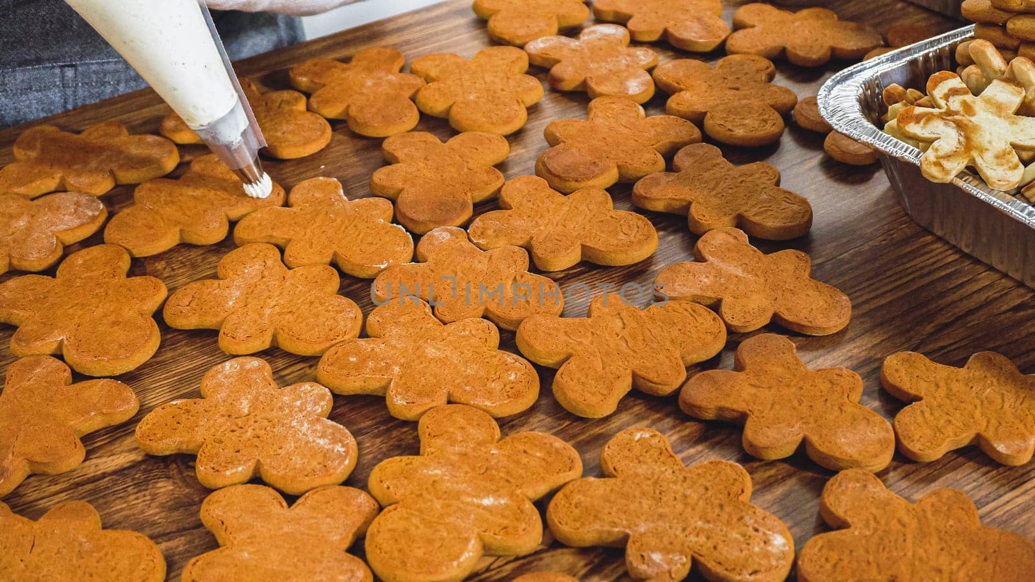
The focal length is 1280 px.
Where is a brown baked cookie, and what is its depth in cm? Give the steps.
Pixel: (253, 430)
Endpoints: (147, 415), (356, 449)
Size in pixels = √((356 − 147)² + (449 − 415)²) = 212 px
True size ≈ 8.8 cm
Depth = focal length × true size / size in pixels = 1280 × 8.8 / 212 = 53.1 cm
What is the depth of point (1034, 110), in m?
0.562
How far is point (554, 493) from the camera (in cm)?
50.8
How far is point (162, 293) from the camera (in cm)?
60.4
